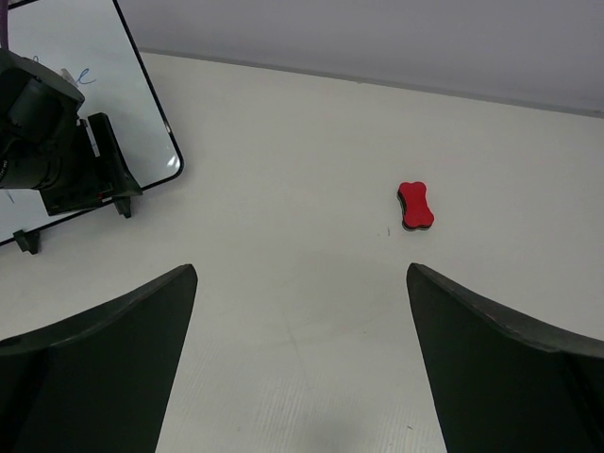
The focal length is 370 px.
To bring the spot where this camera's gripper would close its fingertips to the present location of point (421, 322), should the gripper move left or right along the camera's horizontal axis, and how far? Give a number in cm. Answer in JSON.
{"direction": "right", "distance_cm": 4.5}

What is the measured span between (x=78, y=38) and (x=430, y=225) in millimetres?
559

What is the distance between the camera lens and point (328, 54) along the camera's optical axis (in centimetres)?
67.0

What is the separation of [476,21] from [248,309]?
53.5cm

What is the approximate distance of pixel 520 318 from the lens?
9.1cm

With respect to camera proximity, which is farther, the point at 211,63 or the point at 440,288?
the point at 211,63

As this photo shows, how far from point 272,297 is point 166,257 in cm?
16.7

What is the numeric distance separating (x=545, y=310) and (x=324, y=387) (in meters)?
0.29

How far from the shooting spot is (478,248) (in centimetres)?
49.8

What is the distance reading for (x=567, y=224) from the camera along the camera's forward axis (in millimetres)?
507

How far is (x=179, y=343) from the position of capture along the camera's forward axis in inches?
5.28

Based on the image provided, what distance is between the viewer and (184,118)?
25.70 inches

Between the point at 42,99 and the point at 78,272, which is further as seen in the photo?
the point at 78,272

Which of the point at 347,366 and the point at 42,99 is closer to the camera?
the point at 42,99

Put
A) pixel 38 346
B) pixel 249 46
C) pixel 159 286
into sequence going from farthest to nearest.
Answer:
pixel 249 46
pixel 159 286
pixel 38 346

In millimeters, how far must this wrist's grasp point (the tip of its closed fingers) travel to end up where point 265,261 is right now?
364

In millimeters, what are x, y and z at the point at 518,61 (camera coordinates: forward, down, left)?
(575, -268, -340)

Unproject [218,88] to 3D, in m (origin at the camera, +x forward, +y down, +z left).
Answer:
(0.683, -0.267, 0.158)

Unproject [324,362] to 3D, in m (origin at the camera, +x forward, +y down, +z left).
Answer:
(0.443, 0.158, -0.025)

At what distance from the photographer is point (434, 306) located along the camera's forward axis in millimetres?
121

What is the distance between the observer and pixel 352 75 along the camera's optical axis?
691mm

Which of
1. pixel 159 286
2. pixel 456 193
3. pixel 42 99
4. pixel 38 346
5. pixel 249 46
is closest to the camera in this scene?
pixel 38 346

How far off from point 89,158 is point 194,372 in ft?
0.93

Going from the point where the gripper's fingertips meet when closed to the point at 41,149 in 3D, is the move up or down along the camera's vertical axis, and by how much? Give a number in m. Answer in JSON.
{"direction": "up", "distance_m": 0.095}

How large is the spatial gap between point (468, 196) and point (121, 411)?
0.54 meters

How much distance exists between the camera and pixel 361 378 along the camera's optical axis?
0.43 m

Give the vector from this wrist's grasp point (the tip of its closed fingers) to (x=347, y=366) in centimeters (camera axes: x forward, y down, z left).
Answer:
(28.9, 14.4, -5.5)
